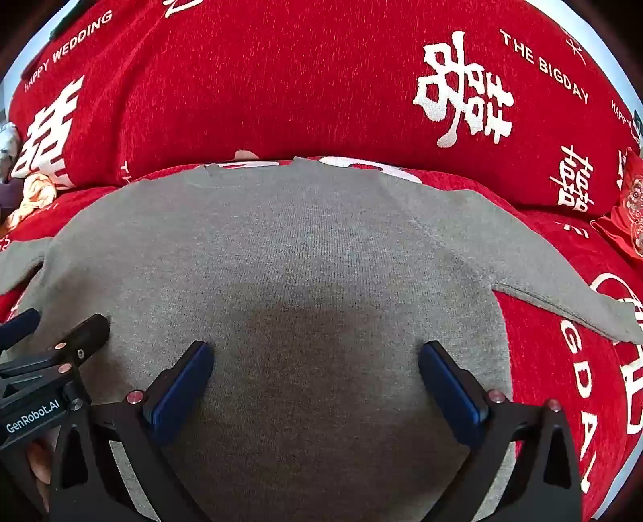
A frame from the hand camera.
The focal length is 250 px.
Query: Give me the range from the camera to the spot at (x=368, y=235). In centimeters, please. Digits only.
Result: 17.5
Query: Tell me the distance from the viewpoint to the spot at (x=108, y=222). In centimeters, please. Digits only.
Result: 19.6
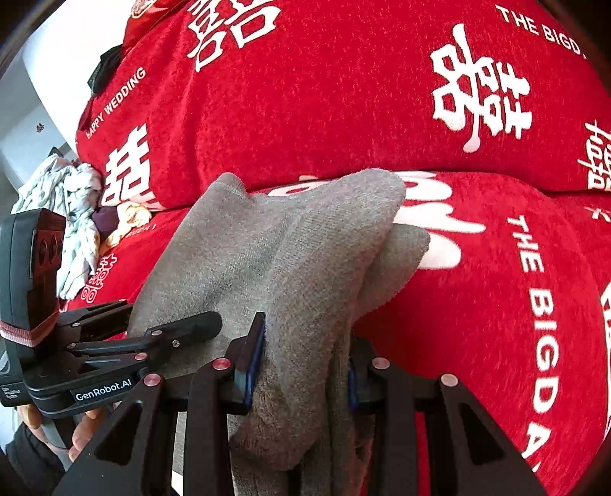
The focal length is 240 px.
Query: Give me the range from the camera to the spot at (x=319, y=396). In centimeters, please. Digits only.
Result: 8.3
Query: Tell me the distance from the viewpoint to the spot at (x=273, y=235). In centimeters, please. Digits only.
Result: 17.2
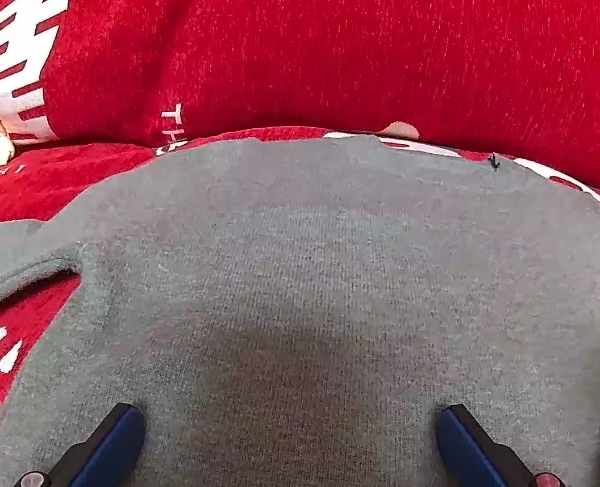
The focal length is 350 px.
Query: Give me the range from the camera to the spot at (x=65, y=293). In centimeters, please. Digits only.
Result: 15.8
Query: Tell me the distance from the viewpoint to the spot at (x=78, y=105). In centimeters, please. Digits only.
Result: 34.3
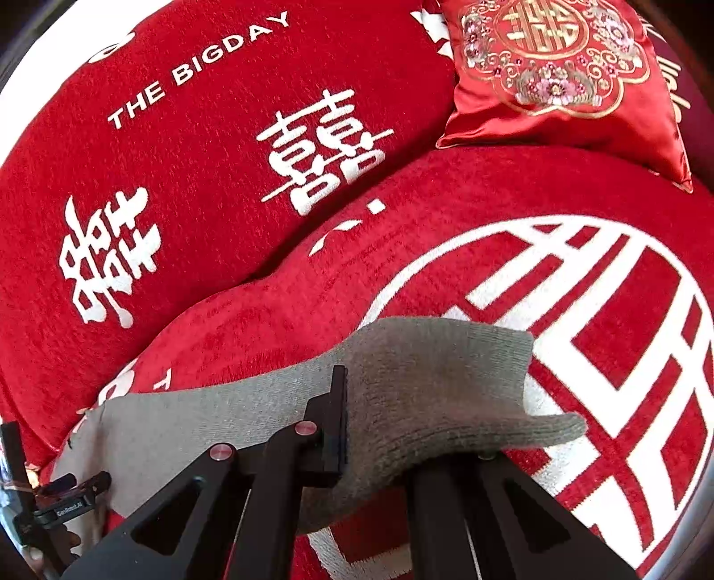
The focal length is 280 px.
Query: Give me the range from the camera to the spot at (x=394, y=173). In centimeters, please. Digits only.
Result: 34.5
Query: Tell me the distance from the viewpoint to the spot at (x=393, y=213). In centimeters, please. Digits only.
Result: 27.3
